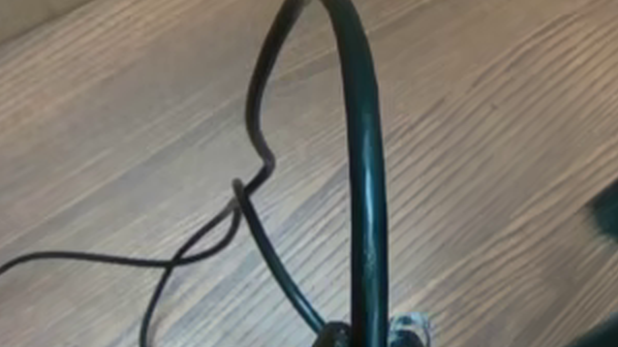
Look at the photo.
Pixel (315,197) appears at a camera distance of 556 mm.
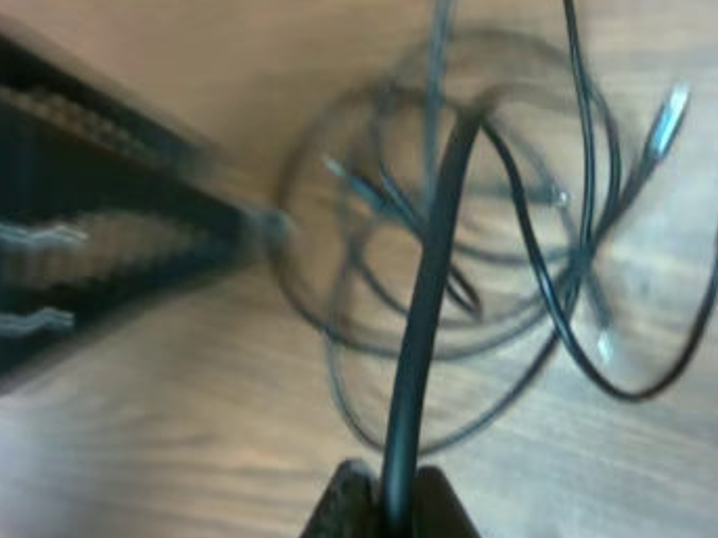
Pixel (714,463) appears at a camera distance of 303 mm.
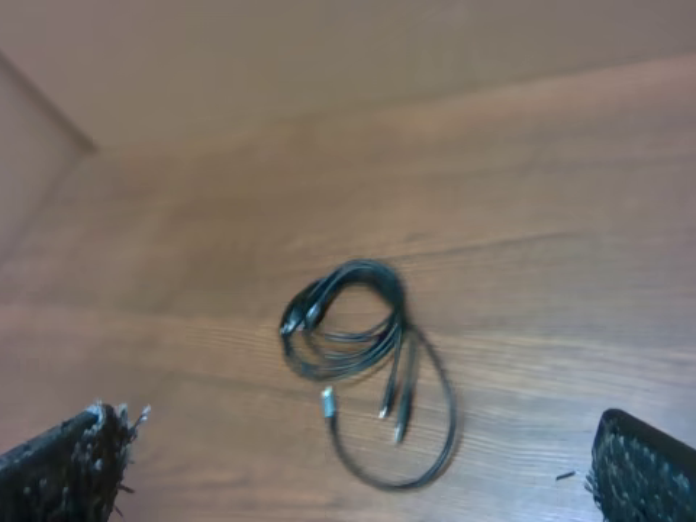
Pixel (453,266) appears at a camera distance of 492 mm.
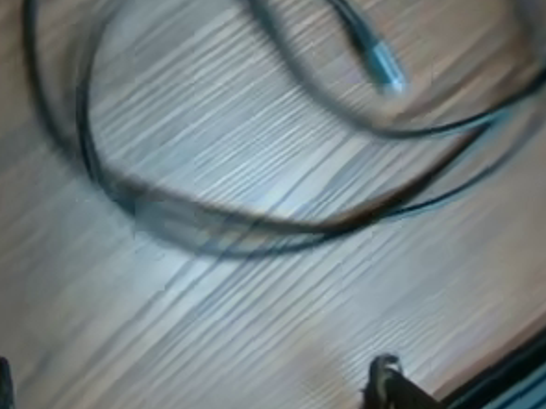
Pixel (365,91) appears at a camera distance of 275 mm.
